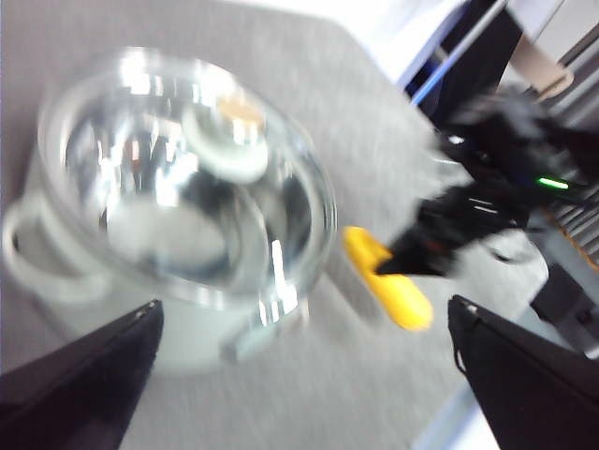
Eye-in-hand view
### Along the viewing direction, how far away is the corn at (x=388, y=279) in inches? Digits only.
18.7

### Tell me the sideways distance I'd have to cover to line up with the corn at (x=388, y=279). (Unit: inches) Digits only. Use signs: + is right.
+3.6

